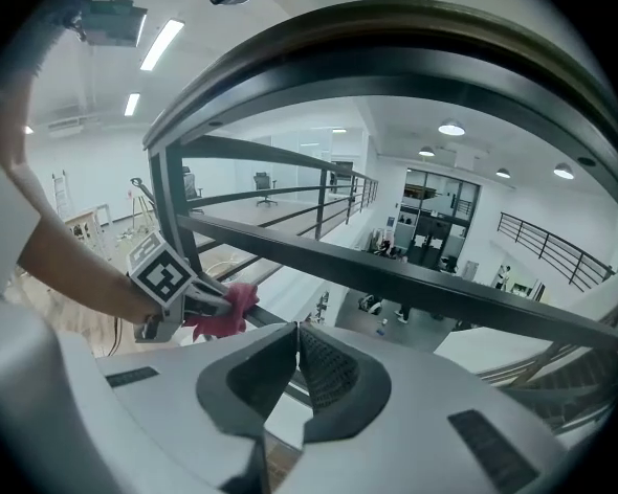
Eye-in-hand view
From where this photo was taken, how far away is the open atrium at pixel column 425, row 245 (metres)? Not visible? Then just say "N/A".
About 6.78 m from the camera.
Quick one: pixel column 370, row 310 or pixel column 229, row 306, which is farther out from the camera?
Pixel column 370, row 310, it's more distant.
Which one is deeper in the image, pixel column 340, row 135 or pixel column 436, row 328?
Looks like pixel column 340, row 135.
